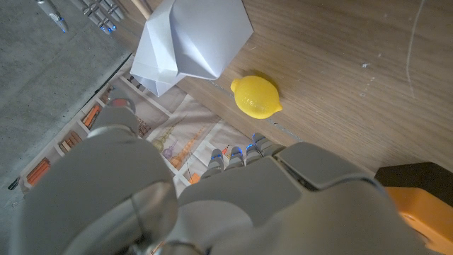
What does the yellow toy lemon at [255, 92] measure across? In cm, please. Approximately 6.3 cm.
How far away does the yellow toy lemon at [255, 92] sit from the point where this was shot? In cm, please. Maybe 23.7 cm.
